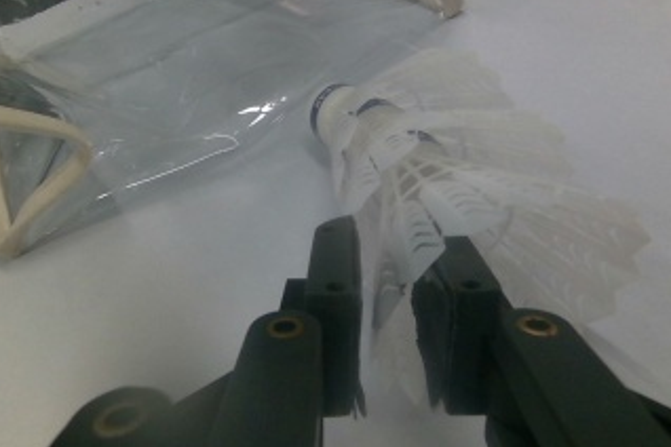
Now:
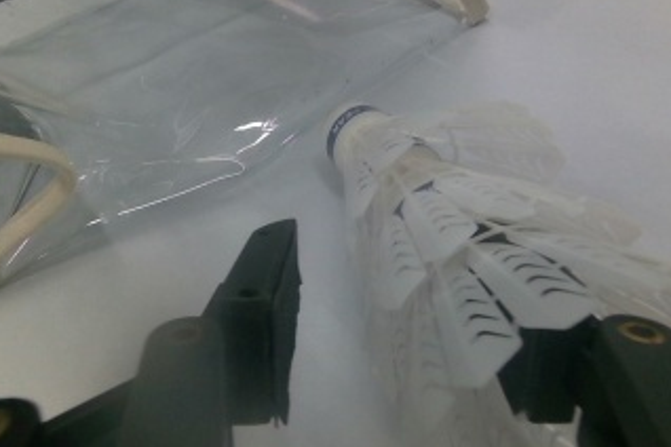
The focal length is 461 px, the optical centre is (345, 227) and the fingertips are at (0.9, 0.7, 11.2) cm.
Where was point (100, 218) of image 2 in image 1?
[111, 190]
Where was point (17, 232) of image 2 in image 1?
[42, 201]
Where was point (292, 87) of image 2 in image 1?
[284, 75]
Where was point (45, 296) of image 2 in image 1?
[64, 257]
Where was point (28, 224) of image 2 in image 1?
[51, 194]
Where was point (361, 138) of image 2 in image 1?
[346, 115]
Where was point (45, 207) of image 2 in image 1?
[65, 179]
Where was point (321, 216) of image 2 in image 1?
[309, 186]
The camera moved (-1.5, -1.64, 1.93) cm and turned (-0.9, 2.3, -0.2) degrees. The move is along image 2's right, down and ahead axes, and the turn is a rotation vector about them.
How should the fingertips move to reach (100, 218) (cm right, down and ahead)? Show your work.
In image 1: (111, 190)
Lens distortion: small
Corrected for the turn = (111, 190) rotated by (0.9, -2.3, 0.2) degrees = (87, 181)
Shift in y = 181 - 218 = -37 px
Pixels from centre = 181 - 227 = -46 px
Depth = (focal length * move down - pixels from centre * move ahead) / shift = (461 * (-1.64) - (-46) * 1.93) / (-37) = (-756.04 - (-88.78)) / (-37) = -667.26 / (-37) = 18.0 cm
Right of the camera = (x - centre x) * depth / focal length = (100 - 345) * 18.0 / 461 = -9.6 cm
Down from the camera = (y - centre y) * depth / focal length = (218 - 227) * 18.0 / 461 = -0.4 cm
Offset = (right, down, depth) - fingertips = (-9.6, -0.4, 18.0) - (0.9, 0.7, 11.2) = (-10.5, -1.1, 6.8) cm
Between the fingers? no
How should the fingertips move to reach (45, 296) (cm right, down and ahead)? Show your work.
In image 1: (64, 257)
Lens distortion: small
Corrected for the turn = (64, 257) rotated by (0.9, -2.3, 0.2) degrees = (38, 249)
Shift in y = 249 - 296 = -47 px
Pixels from centre = 249 - 227 = 22 px
Depth = (focal length * move down - pixels from centre * move ahead) / shift = (461 * (-1.64) - 22 * 1.93) / (-47) = (-756.04 - 42.46) / (-47) = -798.5 / (-47) = 17.0 cm
Right of the camera = (x - centre x) * depth / focal length = (45 - 345) * 17.0 / 461 = -11.1 cm
Down from the camera = (y - centre y) * depth / focal length = (296 - 227) * 17.0 / 461 = 2.5 cm
Offset = (right, down, depth) - fingertips = (-11.1, 2.5, 17.0) - (0.9, 0.7, 11.2) = (-12.0, 1.8, 5.8) cm
Between the fingers? no
